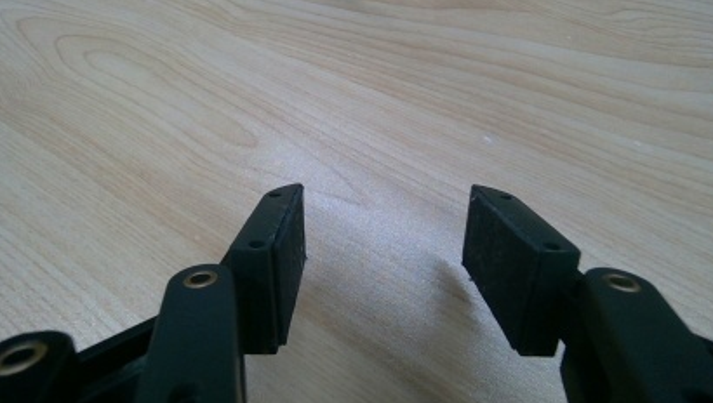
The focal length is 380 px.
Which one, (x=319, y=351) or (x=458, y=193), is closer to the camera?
(x=319, y=351)

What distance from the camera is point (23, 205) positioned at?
0.128 m

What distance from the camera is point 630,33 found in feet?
0.566

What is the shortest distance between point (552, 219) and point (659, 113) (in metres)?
0.072

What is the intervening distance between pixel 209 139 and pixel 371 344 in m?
0.095

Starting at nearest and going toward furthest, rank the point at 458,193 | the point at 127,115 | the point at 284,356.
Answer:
the point at 284,356 < the point at 458,193 < the point at 127,115

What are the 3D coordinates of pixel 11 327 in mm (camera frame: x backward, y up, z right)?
(-107, -36, -98)

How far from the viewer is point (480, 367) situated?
0.328 feet

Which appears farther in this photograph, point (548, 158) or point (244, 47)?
point (244, 47)

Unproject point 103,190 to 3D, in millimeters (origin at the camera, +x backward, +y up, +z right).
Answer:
(-131, 4, -89)

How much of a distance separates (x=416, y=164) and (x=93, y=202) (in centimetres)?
11.3

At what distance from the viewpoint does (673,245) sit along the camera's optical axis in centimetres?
11.8

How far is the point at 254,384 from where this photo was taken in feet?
0.322

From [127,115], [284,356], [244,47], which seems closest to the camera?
[284,356]

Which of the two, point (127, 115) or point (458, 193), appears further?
point (127, 115)

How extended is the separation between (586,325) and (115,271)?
12.4cm

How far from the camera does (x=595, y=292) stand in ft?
0.206

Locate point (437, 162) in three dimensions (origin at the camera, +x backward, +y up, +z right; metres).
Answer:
(-0.136, 0.014, 0.029)

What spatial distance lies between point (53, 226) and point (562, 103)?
0.626ft

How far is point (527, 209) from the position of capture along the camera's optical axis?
8.5cm

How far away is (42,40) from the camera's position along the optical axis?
0.177 meters

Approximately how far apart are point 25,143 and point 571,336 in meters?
0.188

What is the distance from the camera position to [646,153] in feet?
0.448
